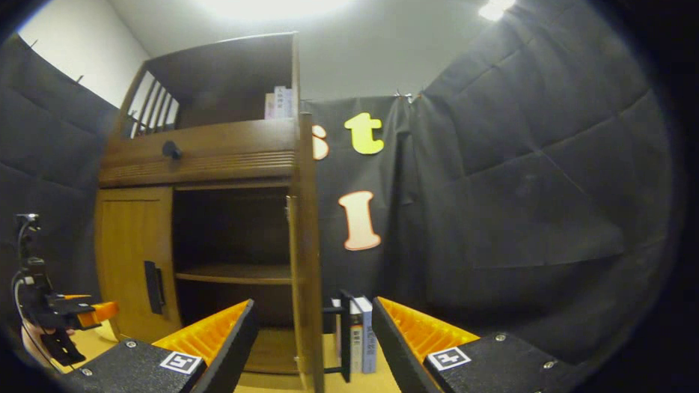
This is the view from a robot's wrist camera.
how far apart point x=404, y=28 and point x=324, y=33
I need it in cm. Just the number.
68.0
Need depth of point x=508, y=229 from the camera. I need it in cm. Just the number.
62.5
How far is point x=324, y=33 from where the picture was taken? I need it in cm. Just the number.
152.1
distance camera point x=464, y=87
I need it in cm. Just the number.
82.8
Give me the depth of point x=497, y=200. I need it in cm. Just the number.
67.9
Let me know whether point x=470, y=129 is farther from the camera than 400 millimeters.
Yep.
